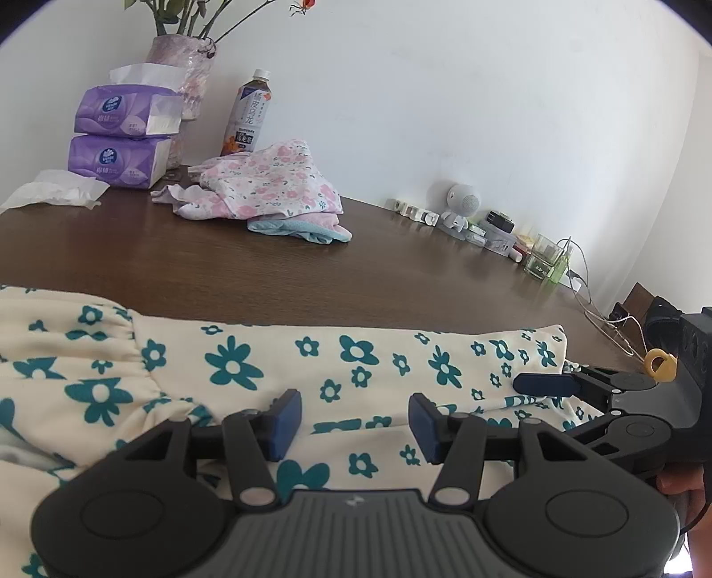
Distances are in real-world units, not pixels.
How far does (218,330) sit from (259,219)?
0.22 meters

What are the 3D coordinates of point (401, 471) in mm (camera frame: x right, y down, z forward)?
(22, 73, 148)

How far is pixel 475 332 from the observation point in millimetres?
343

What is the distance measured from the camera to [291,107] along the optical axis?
0.54 m

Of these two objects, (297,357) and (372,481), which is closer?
(372,481)

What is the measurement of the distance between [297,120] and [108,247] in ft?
1.60

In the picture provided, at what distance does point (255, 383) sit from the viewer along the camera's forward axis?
0.525 ft

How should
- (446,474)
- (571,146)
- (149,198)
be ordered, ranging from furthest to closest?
(571,146)
(149,198)
(446,474)

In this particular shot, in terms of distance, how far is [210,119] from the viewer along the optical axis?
1.655 feet

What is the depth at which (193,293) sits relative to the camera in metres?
0.22

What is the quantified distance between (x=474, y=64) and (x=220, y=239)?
71.5 cm

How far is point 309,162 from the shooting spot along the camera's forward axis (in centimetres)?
42.4

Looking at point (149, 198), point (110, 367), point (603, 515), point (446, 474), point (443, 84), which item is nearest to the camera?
point (603, 515)

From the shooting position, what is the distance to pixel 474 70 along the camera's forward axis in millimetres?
578

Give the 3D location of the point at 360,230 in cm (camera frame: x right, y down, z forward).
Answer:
(0.8, -14.3, 50.3)

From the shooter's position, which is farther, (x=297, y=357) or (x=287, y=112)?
(x=287, y=112)

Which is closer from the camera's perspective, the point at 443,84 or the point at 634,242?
the point at 443,84

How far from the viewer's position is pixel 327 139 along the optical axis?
60.9cm

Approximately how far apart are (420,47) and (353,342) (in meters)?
0.69

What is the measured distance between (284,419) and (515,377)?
22.6cm

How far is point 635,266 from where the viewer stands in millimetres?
1242

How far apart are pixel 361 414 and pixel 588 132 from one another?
3.797 feet

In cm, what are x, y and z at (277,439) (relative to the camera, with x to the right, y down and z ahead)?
(-2.4, 3.7, 9.7)
